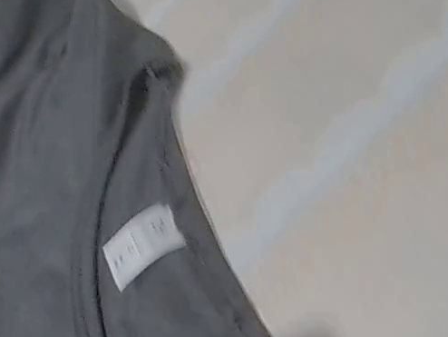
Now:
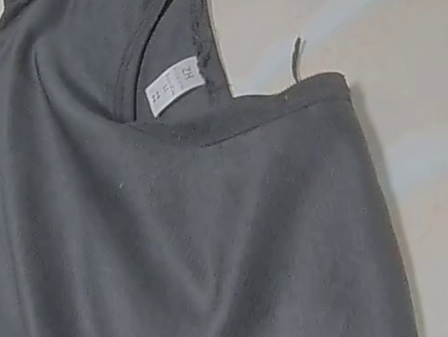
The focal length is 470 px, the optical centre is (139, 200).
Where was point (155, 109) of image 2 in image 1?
[119, 277]
